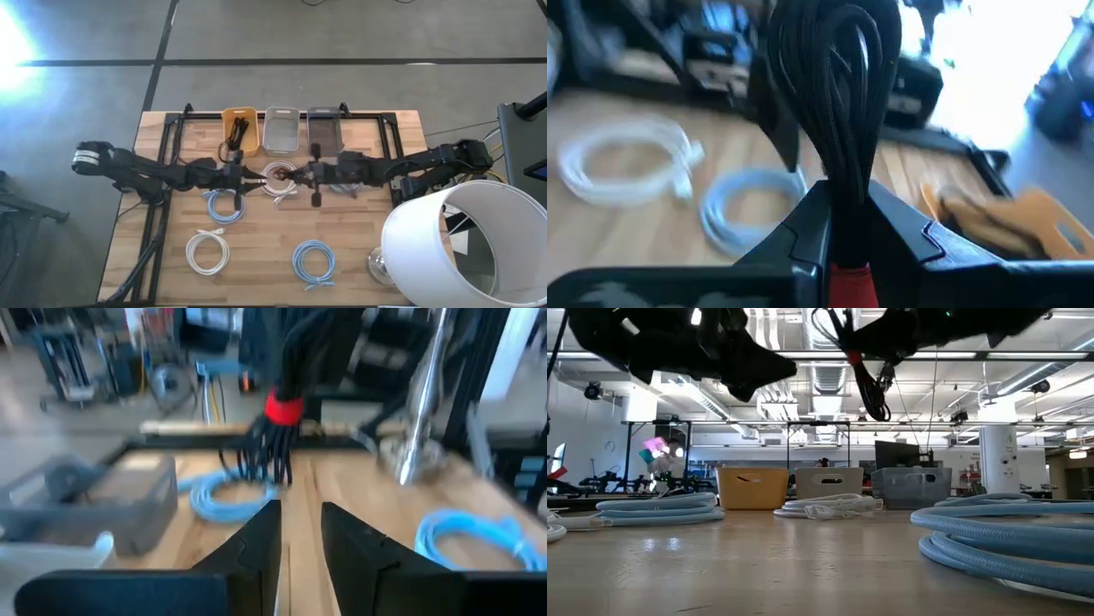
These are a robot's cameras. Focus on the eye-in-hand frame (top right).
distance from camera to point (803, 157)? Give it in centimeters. Estimated at 53.2 cm.
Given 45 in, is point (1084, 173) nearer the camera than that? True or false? False
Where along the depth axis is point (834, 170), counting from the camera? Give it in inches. Approximately 3.8 in.
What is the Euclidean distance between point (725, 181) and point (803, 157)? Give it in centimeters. Close to 14.3 cm.
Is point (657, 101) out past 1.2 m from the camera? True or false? False
